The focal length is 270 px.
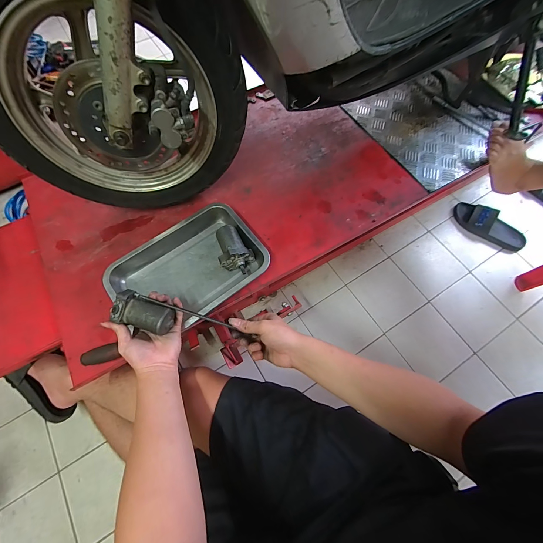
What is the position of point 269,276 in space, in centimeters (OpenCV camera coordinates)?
(-0.4, 1.1, 59.8)

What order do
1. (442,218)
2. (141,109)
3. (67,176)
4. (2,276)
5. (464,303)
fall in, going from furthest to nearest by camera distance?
(442,218)
(464,303)
(2,276)
(67,176)
(141,109)

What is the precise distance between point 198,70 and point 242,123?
0.391 feet

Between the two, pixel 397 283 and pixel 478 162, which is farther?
pixel 397 283

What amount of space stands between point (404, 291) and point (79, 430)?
3.553 ft

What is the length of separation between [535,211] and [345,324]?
79.1 centimetres

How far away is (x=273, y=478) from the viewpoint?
40.1cm

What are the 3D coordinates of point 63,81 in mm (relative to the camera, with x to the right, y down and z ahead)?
(-309, -282, 400)

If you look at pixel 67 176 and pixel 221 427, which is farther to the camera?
pixel 67 176

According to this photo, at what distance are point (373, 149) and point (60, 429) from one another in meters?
1.186

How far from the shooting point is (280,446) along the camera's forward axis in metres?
0.416

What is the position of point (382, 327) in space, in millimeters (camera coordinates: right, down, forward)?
(355, 180, 858)

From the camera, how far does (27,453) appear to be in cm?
75.7

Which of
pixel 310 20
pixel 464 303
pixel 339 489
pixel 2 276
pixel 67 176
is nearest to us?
pixel 310 20

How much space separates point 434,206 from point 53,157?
1104 mm

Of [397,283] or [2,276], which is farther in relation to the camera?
[397,283]

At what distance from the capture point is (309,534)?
1.144ft

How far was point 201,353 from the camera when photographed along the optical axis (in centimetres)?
85.3

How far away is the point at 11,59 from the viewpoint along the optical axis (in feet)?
1.268

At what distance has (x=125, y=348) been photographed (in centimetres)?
43.9

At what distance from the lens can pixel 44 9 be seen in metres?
0.356

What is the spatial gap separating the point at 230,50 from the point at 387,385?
56.6cm

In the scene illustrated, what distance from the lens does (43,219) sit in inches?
26.24
